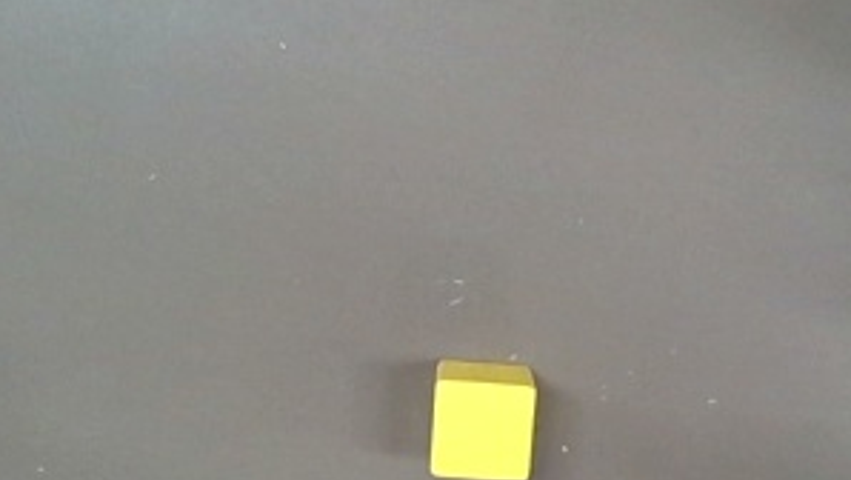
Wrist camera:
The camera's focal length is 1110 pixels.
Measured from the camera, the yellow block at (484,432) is 543 millimetres away.
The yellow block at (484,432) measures 47 millimetres across.
